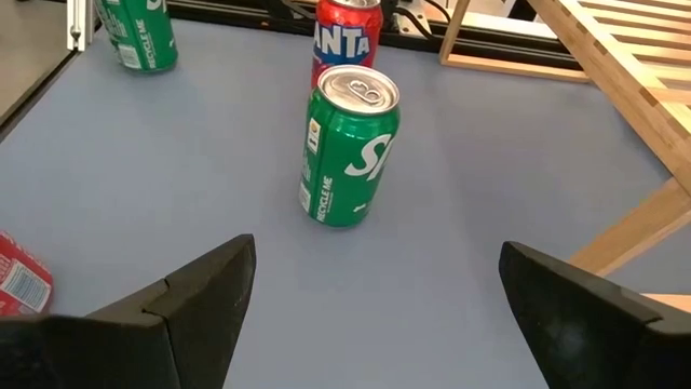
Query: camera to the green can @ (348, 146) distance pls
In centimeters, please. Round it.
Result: 23 centimeters
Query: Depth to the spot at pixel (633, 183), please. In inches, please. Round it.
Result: 16 inches
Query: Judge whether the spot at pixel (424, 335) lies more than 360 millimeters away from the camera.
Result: no
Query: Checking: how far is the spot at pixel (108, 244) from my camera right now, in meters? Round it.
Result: 0.26 meters
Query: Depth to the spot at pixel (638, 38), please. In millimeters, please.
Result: 245 millimeters
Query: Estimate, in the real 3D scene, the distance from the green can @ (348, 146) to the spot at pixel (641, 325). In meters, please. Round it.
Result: 0.18 meters
